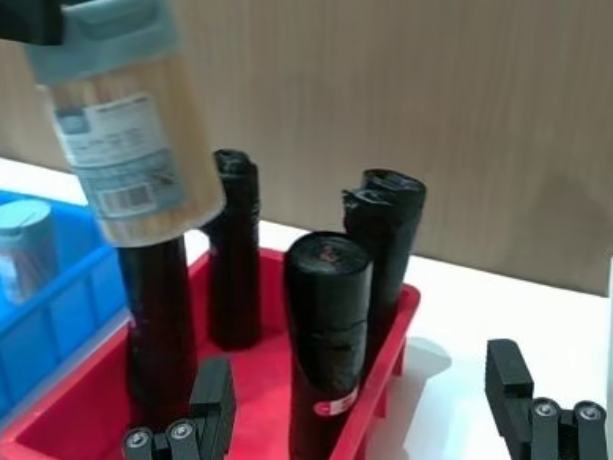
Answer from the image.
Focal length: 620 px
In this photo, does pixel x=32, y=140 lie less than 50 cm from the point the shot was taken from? Nope.
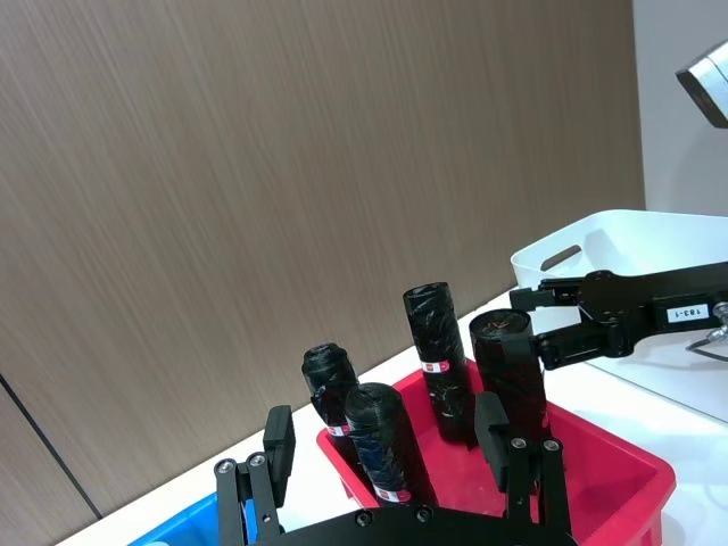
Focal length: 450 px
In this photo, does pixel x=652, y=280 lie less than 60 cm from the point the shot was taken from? Yep.
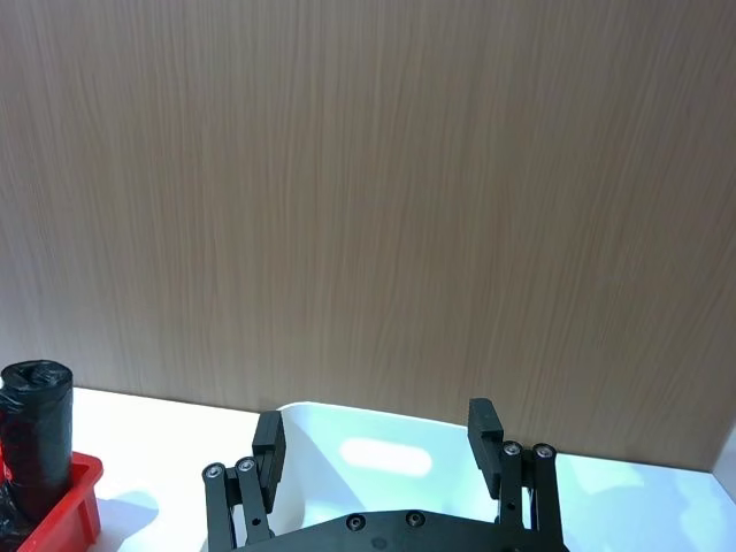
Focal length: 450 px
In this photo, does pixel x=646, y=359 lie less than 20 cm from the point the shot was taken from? Nope.
